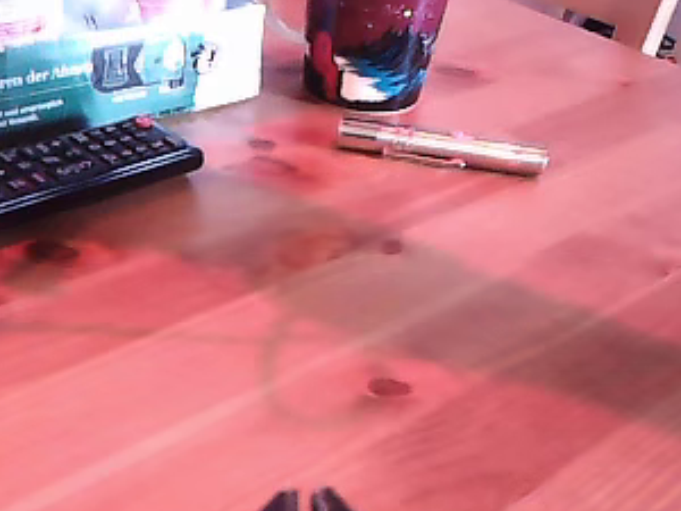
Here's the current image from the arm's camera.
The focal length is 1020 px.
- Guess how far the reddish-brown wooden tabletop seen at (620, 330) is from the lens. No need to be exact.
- 437 mm
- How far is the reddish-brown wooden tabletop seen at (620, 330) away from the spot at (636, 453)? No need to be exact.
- 79 mm
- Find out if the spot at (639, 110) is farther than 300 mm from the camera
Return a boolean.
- True
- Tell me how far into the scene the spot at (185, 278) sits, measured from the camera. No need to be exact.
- 425 mm
